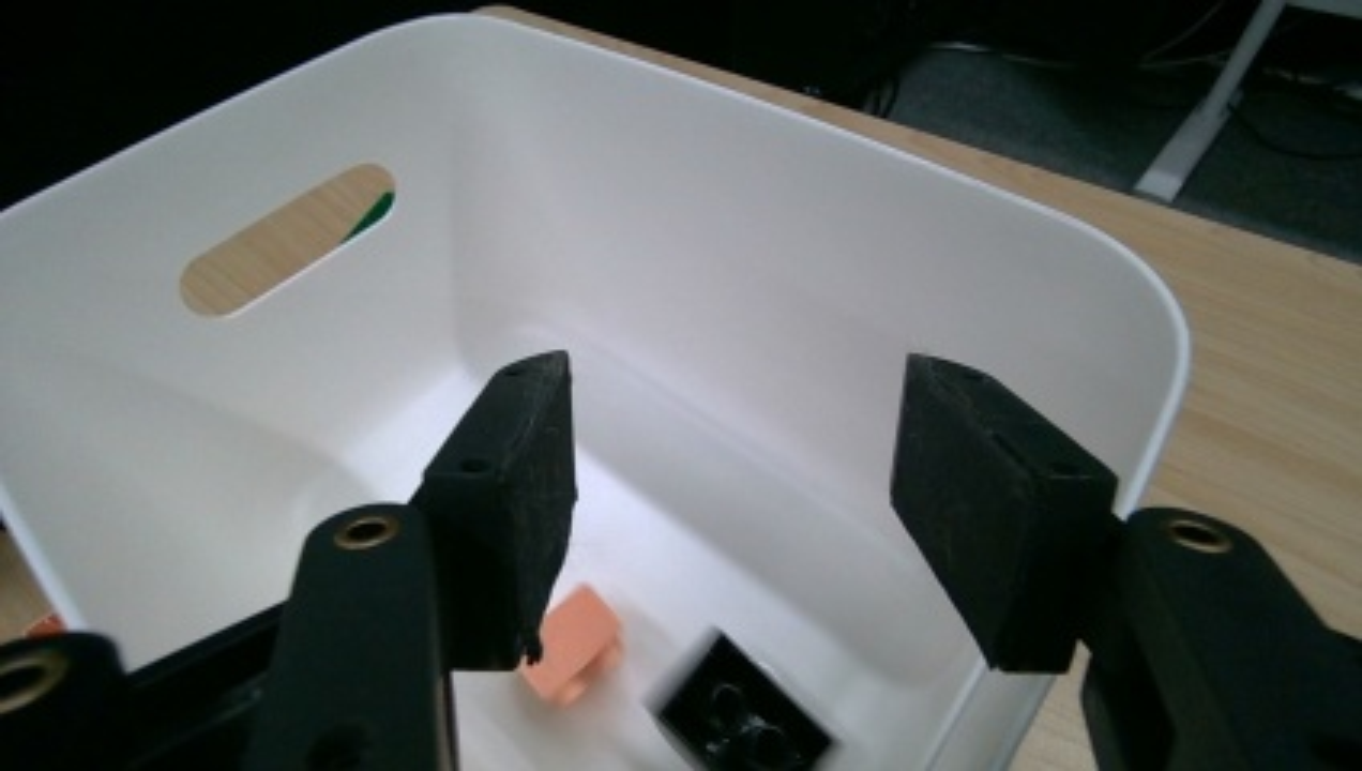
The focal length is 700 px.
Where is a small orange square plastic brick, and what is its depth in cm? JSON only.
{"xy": [579, 634], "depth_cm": 22.5}
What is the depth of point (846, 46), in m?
1.497
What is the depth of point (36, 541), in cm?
12.1
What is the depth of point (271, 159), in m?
0.230
